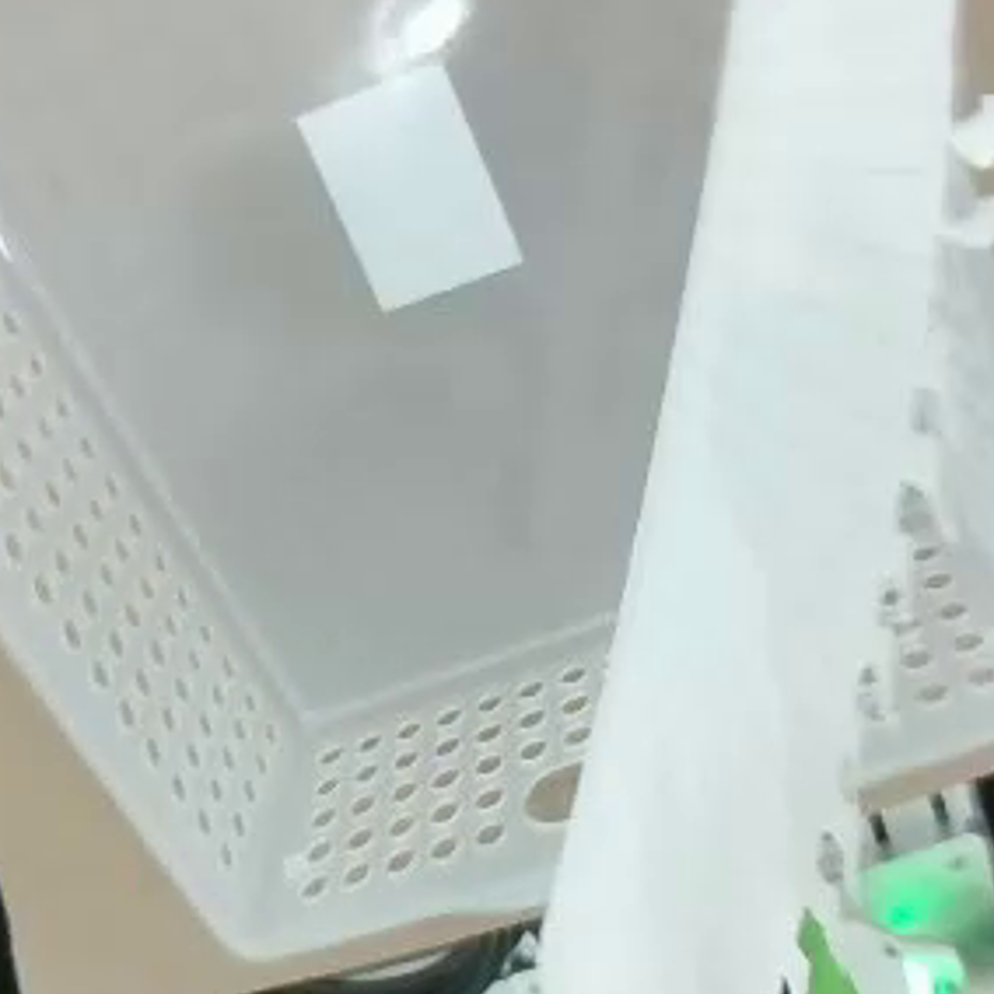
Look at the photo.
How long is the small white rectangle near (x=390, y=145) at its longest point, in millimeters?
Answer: About 50 mm.
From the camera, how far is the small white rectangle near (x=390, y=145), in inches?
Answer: About 10.7 in.
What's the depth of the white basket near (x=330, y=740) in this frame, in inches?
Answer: About 13.9 in.
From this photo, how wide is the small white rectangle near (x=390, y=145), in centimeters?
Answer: About 3.5 cm.
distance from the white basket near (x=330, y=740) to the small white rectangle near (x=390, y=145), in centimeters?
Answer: About 16.4 cm.
